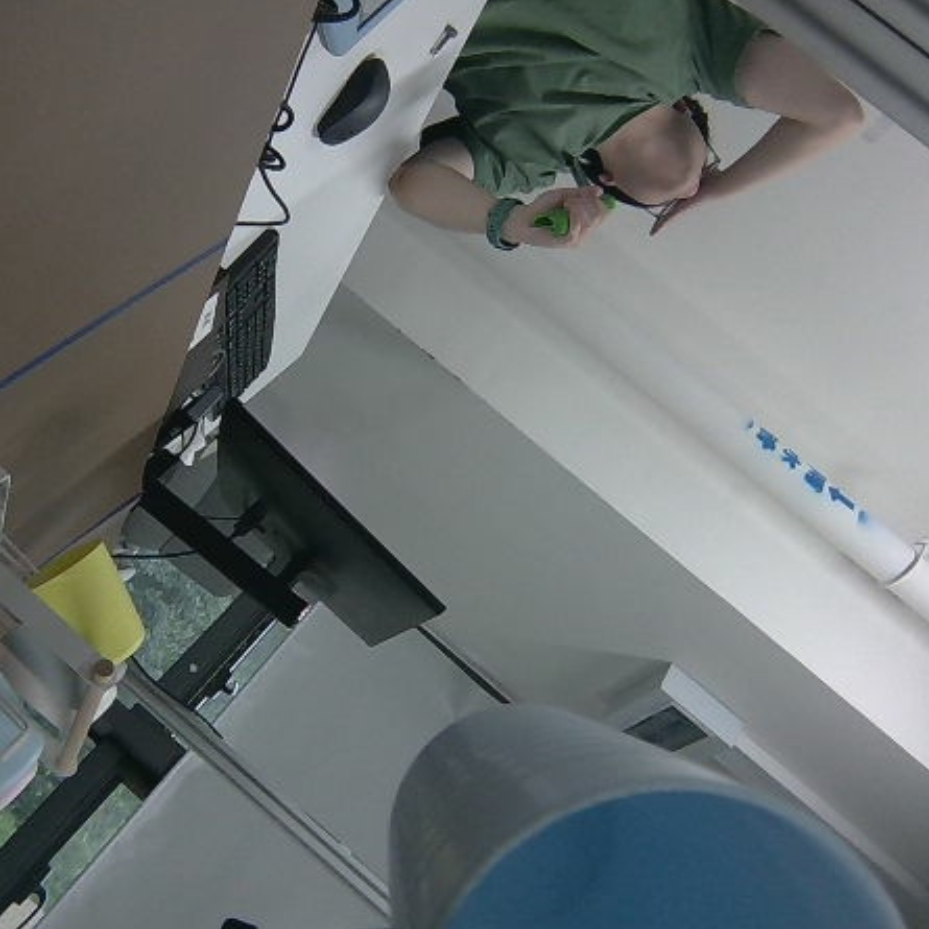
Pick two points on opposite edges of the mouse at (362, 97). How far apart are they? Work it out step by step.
Real span ≈ 10.5 cm
Opposite edges: (328, 145), (385, 66)
Span in pixels = √((385 - 328)² + (145 - 66)²) = 97 px
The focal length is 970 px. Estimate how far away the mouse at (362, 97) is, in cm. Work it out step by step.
Depth = focal length × real span / span in pixels = 970 × 10.5 / 97 = 105.0 cm
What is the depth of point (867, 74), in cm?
45.5
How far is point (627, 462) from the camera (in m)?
2.444
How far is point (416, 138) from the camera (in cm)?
143.9
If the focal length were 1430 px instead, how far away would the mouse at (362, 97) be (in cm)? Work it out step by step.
Depth = focal length × real span / span in pixels = 1430 × 10.5 / 97 = 154.8 cm
